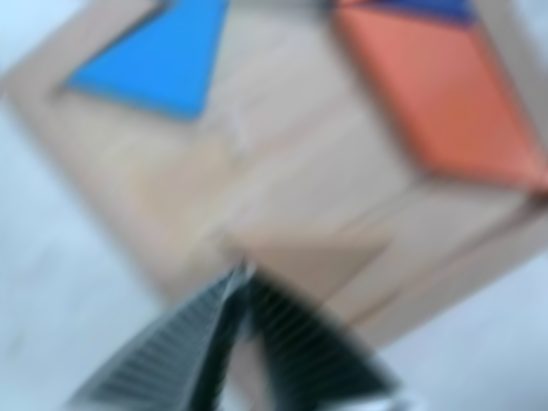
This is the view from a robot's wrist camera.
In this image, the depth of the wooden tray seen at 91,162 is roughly 11.1cm.
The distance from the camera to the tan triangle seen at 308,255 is 12.2cm.
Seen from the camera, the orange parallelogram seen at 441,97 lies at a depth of 10.7cm.
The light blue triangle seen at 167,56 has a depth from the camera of 10.0cm.
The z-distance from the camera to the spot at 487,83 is 10.7cm.
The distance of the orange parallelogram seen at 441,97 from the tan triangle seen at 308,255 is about 5.5cm.
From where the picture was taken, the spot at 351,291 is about 12.8cm away.
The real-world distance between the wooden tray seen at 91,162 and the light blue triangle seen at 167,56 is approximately 3.6cm.
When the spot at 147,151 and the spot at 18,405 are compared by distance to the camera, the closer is the spot at 147,151.
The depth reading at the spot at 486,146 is 11.1cm.
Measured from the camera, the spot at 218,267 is 12.3cm away.
